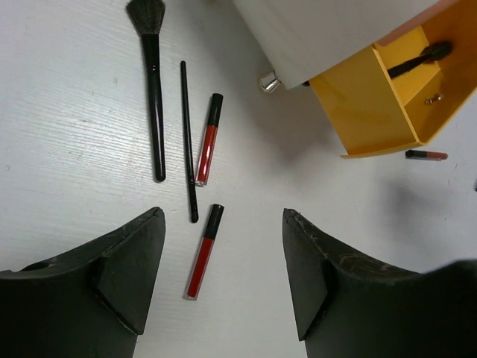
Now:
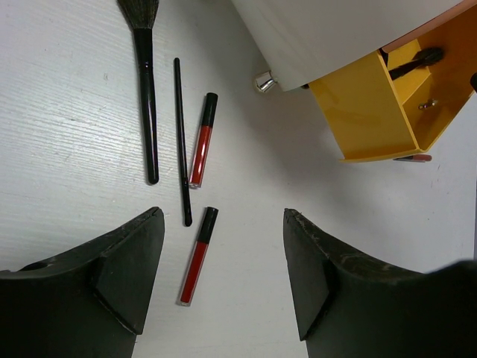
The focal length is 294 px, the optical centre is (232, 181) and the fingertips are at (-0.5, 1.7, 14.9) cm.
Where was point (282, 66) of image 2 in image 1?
[284, 65]
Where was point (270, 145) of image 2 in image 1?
[276, 144]
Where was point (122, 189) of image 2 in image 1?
[131, 187]
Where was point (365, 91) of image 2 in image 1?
[363, 85]
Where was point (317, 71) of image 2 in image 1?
[315, 68]
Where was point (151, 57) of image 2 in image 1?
[158, 60]
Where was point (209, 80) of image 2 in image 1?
[215, 82]
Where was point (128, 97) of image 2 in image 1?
[136, 99]
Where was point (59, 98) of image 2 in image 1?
[73, 101]
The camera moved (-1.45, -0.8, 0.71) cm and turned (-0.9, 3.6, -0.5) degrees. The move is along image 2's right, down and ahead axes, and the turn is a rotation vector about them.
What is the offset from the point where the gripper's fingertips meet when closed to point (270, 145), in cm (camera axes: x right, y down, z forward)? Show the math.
Same point in image 1: (276, 144)
Lens distortion: small
With the camera's turn undone = (276, 144) rotated by (0.9, -3.6, 0.5) degrees = (258, 140)
Disparity in x = 258 - 270 = -12 px
Pixels from centre = 258 - 232 = 26 px
Depth = (focal length × move right - pixels from centre × move ahead) / disparity = (294 × (-1.45) - 26 × 0.71) / (-12) = (-426.3 - 18.46) / (-12) = -444.76 / (-12) = 37.1 cm
Right of the camera = (x - centre x) × depth / focal length = (270 - 232) × 37.1 / 294 = 4.8 cm
Down from the camera = (y - centre y) × depth / focal length = (145 - 181) × 37.1 / 294 = -4.5 cm
Offset = (right, down, depth) - fingertips = (4.8, -4.5, 37.1) - (-0.5, 1.7, 14.9) = (5.3, -6.2, 22.2) cm
Would the fingertips close on that exact spot? no
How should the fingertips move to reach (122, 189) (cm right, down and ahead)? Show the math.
Same point in image 1: (131, 187)
Lens distortion: small
With the camera's turn undone = (131, 187) rotated by (0.9, -3.6, 0.5) degrees = (110, 181)
Disparity in x = 110 - 122 = -12 px
Pixels from centre = 110 - 232 = -122 px
Depth = (focal length × move right - pixels from centre × move ahead) / disparity = (294 × (-1.45) - (-122) × 0.71) / (-12) = (-426.3 - (-86.62)) / (-12) = -339.68 / (-12) = 28.3 cm
Right of the camera ≈ -10.7 cm
Down from the camera ≈ 0.8 cm
Offset = (right, down, depth) - fingertips = (-10.7, 0.8, 28.3) - (-0.5, 1.7, 14.9) = (-10.2, -0.9, 13.4) cm
Would the fingertips close on that exact spot? no
